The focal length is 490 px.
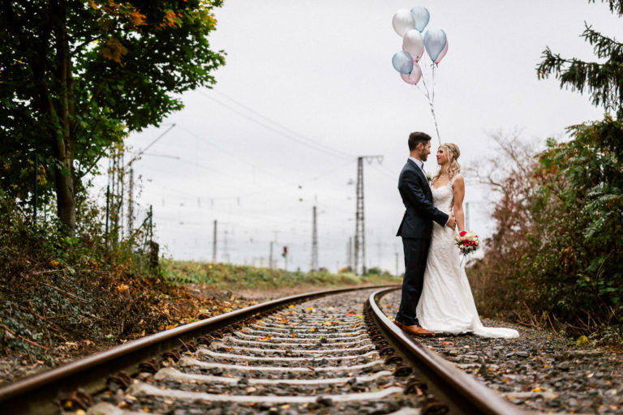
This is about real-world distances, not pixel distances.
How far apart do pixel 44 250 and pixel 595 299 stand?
23.8ft

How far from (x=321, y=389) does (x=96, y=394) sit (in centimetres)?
127

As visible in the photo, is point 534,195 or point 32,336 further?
point 534,195

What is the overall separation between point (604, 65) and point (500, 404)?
6.09 m

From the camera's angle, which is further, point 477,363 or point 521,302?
point 521,302

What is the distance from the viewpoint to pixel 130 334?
206 inches

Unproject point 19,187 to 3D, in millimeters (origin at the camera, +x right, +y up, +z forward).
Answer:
(-4355, 297, 7328)

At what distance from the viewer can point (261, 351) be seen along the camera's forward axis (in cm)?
438

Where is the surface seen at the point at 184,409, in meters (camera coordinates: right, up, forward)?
(-0.63, -1.01, 2.44)

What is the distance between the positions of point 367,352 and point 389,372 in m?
0.99

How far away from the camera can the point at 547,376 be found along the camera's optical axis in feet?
10.2

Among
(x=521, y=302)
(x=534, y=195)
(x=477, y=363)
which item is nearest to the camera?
(x=477, y=363)

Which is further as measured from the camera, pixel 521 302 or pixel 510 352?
pixel 521 302

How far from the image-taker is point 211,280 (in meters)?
16.6

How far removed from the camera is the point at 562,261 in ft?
24.2

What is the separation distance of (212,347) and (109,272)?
296 cm

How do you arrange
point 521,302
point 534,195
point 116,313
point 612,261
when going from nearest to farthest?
point 116,313
point 612,261
point 521,302
point 534,195

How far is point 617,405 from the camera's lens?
2.38 metres

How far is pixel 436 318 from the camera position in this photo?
17.7ft

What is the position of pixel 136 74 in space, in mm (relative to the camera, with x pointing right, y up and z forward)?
(-3008, 2282, 8445)

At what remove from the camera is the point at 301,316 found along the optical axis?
8.06 m

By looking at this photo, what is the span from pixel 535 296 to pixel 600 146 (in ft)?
9.26

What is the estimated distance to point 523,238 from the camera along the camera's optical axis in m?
10.8
